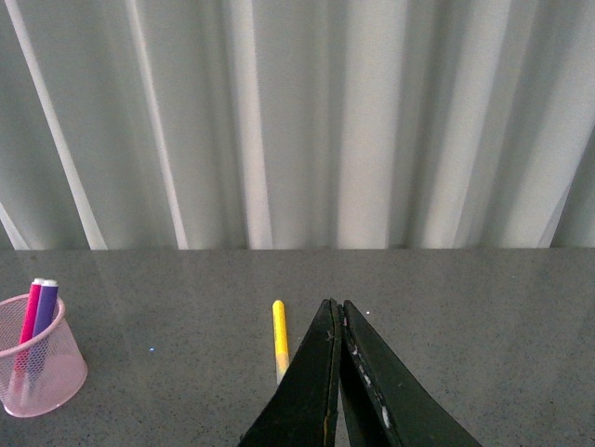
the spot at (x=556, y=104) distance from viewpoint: 54.7 cm
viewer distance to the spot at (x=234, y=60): 51.9 cm
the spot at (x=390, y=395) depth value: 6.5 cm
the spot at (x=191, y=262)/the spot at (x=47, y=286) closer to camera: the spot at (x=47, y=286)
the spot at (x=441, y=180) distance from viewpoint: 60.7 cm
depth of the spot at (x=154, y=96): 53.2 cm
